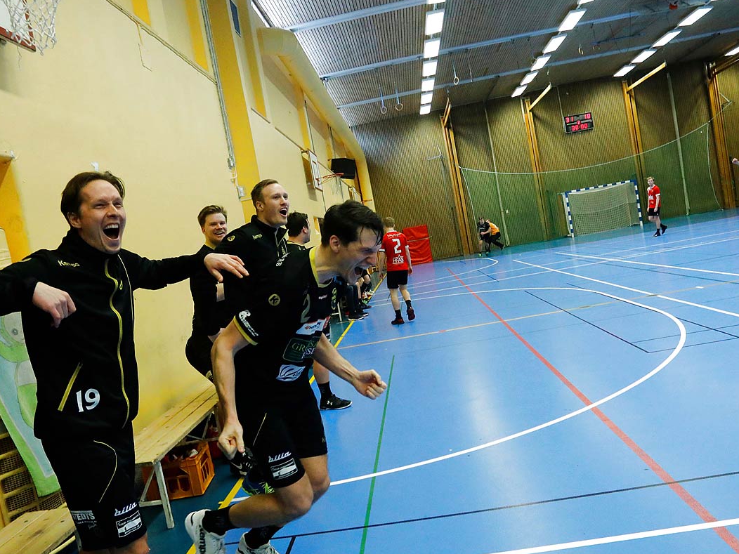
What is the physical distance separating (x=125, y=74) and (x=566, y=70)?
22999 mm

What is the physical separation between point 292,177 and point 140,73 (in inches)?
311

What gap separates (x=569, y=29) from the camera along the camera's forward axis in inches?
769

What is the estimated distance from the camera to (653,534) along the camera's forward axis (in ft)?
9.61

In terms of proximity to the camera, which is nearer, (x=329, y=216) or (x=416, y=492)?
(x=329, y=216)

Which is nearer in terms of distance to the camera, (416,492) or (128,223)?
(416,492)

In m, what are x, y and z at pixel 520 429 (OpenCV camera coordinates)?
(1.18, 1.19, 4.70)

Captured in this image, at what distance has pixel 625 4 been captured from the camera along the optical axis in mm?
18627

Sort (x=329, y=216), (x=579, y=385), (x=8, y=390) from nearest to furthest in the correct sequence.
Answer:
(x=329, y=216) < (x=8, y=390) < (x=579, y=385)

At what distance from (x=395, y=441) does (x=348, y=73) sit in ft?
57.4

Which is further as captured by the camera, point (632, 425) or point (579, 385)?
point (579, 385)

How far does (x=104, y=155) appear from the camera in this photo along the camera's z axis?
5.42 m

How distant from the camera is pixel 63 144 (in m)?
4.83

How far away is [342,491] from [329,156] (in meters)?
20.4

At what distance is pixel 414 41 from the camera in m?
18.3

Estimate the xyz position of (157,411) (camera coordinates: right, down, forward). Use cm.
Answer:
(-202, 129, 567)

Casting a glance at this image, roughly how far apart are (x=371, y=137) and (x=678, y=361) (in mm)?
24426

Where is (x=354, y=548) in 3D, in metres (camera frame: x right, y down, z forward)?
(-0.09, 1.52, 3.32)

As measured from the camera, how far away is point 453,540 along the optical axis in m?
3.21

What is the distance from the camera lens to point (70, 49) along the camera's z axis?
5165 mm

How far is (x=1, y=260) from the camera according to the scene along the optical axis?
12.4 ft

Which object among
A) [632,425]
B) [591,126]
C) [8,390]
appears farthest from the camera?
[591,126]

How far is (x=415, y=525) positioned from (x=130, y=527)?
5.51 feet
